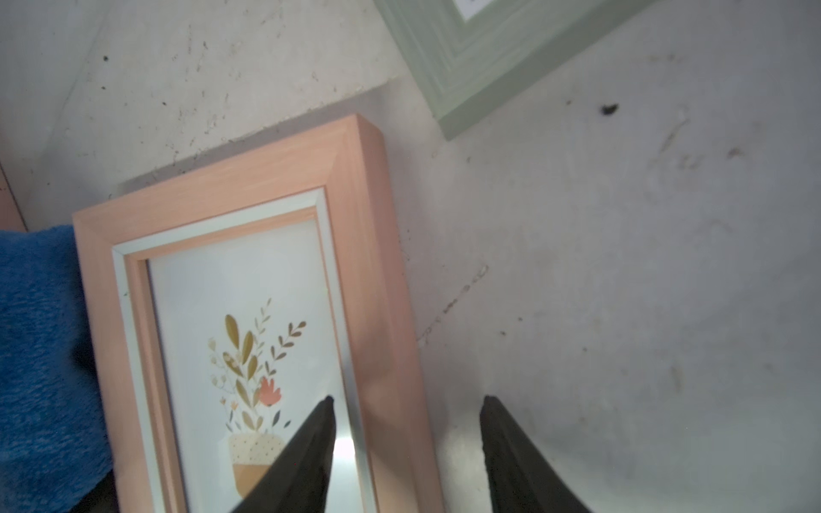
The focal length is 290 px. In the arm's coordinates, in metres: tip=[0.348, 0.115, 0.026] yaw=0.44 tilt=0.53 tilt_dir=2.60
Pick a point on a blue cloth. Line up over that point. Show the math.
Blue cloth: at (64, 403)
Going straight down, the gripper lands at: (407, 417)
Error right in the image ≈ -0.149 m
Error up in the image ≈ -0.012 m (measured parallel to the ground, though from here the point appears above the landing spot)
Image right, in the arm's axes = (cos(yaw), sin(yaw)) = (cos(0.44), sin(0.44)) = (0.905, 0.426)
Image up, in the arm's axes = (-sin(yaw), cos(yaw)) = (-0.426, 0.905)
Move = error right · image right + error up · image up = -0.149 · (0.905, 0.426) + (-0.012) · (-0.426, 0.905) = (-0.130, -0.074) m
Goal = tip + move = (0.348, 0.115) + (-0.130, -0.074) = (0.218, 0.041) m
Distance to move = √((-0.130)² + (-0.074)²) = 0.150 m
Lined up before moving (within 0.02 m)? 0.150 ≥ 0.02, so no
